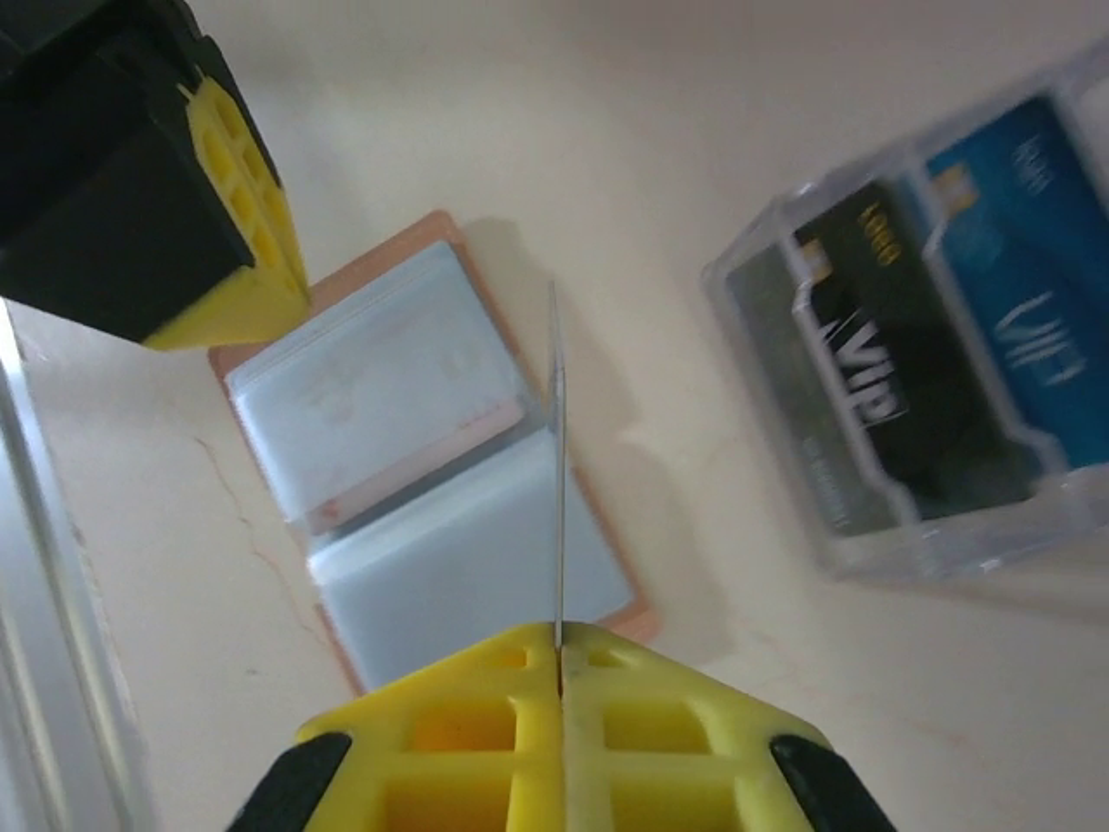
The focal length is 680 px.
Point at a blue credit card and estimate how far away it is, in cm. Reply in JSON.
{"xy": [1026, 243], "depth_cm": 16.0}
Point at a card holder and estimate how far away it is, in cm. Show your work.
Pixel: (390, 416)
Edges: (281, 508), (538, 394)
Size in pixels = sqrt((538 - 281)^2 + (508 - 394)^2) = 281 px
Actual size: about 9.6 cm
Depth = focal length * actual size / size in pixels = 680 * 9.6 / 281 = 23.2 cm
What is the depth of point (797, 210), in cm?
18.6
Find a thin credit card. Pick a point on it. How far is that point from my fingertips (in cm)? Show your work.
Where the fingertips would meet: at (561, 659), depth: about 9.4 cm
Thin credit card: at (914, 390), depth: about 17.3 cm
Forward = object depth - fingertip depth = 17.3 - 9.4 = 7.9 cm
Right of the fingertips: about 9.1 cm
Down from the fingertips: about -4.0 cm
Straight-line distance = sqrt(forward^2 + right^2 + down^2) = sqrt(7.9^2 + 9.1^2 + (-4.0)^2) = 12.7 cm
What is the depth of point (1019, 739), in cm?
19.2
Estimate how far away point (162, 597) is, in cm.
25.1
